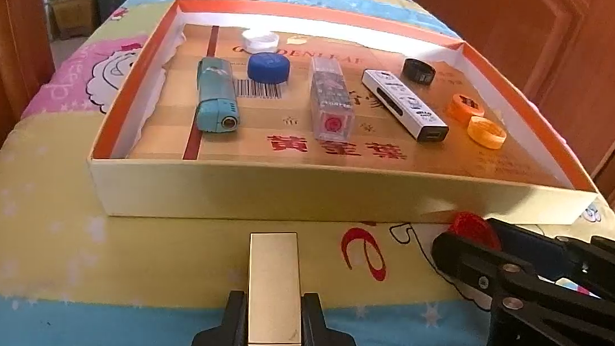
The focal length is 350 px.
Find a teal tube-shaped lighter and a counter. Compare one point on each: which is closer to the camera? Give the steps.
Teal tube-shaped lighter: pixel (217, 96), depth ≈ 18.3 cm
Counter: pixel (56, 254), depth ≈ 12.7 cm
Comparison: 12.7 < 18.3
Closer to the camera: counter
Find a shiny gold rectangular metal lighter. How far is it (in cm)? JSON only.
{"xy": [275, 284], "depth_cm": 11.8}
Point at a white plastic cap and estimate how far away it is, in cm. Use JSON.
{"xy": [260, 40], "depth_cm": 25.6}
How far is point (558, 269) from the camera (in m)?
0.121
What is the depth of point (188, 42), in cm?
26.5
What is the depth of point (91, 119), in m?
0.187
